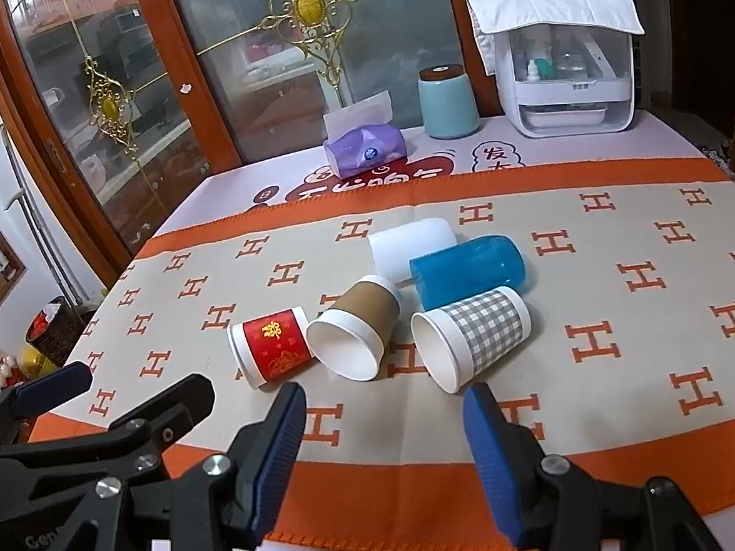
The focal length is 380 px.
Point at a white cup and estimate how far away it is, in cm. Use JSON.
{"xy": [395, 246], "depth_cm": 40.2}
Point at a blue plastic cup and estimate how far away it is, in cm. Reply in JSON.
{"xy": [478, 265], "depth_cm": 35.1}
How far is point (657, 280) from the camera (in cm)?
33.9
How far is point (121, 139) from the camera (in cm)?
89.8
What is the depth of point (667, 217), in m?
0.399
